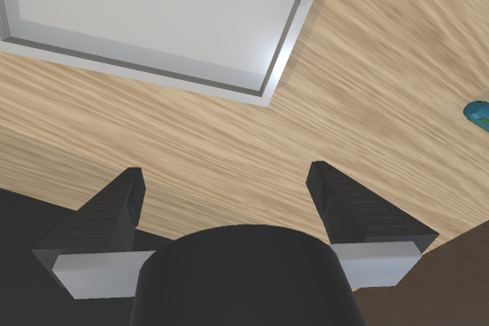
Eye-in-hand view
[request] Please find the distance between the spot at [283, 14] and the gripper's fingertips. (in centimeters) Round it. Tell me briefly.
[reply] Measured from the fingertips, the spot at [283, 14] is 11 centimeters away.
